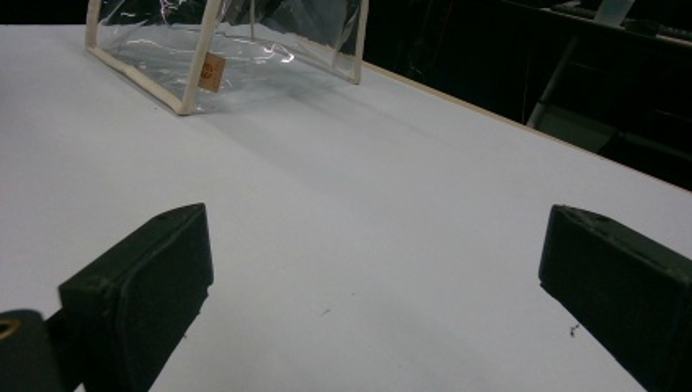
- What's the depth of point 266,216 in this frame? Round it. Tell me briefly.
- From where the picture was taken, point 266,216 is about 9 in away.
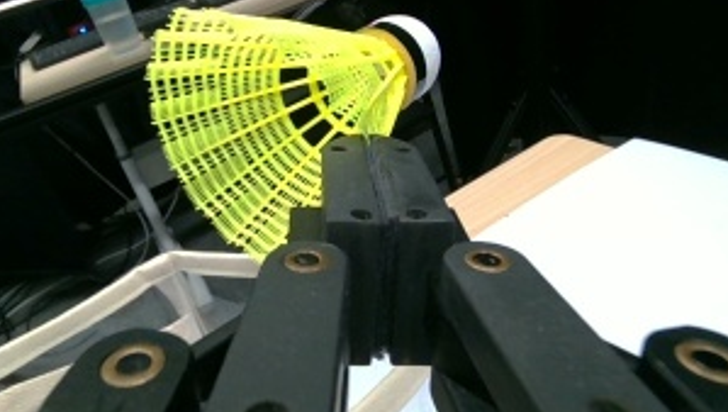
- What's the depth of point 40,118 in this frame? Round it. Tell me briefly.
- From where the picture was taken, point 40,118 is about 35 in away.
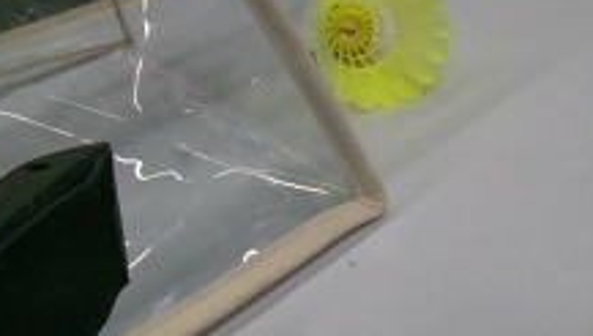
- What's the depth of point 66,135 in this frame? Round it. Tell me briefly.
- From where the picture was taken, point 66,135 is about 12 in away.
